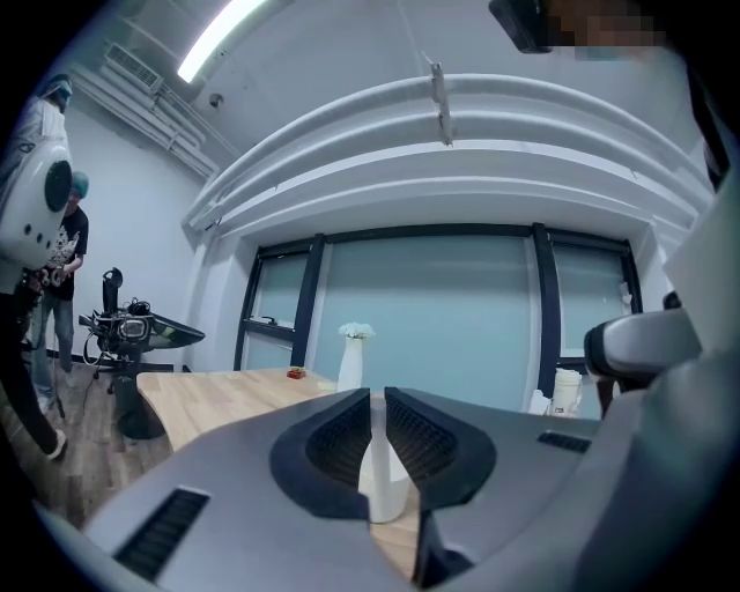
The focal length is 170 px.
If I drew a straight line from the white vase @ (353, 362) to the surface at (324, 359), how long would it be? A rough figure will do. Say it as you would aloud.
seventy centimetres

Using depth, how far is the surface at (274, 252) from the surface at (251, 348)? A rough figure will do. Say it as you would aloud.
one hundred four centimetres

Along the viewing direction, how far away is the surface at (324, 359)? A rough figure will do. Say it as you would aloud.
one hundred twenty-four centimetres

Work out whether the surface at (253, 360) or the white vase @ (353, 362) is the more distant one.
the surface at (253, 360)

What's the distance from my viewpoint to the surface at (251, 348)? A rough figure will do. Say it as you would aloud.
one hundred fifty-seven centimetres

